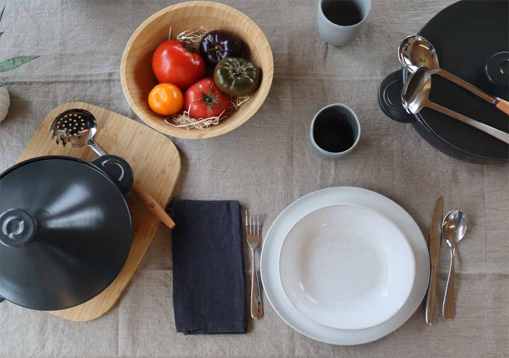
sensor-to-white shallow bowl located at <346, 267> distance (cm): 93.4
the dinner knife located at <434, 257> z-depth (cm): 93.4
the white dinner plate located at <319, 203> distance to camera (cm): 93.6
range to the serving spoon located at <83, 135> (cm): 94.7
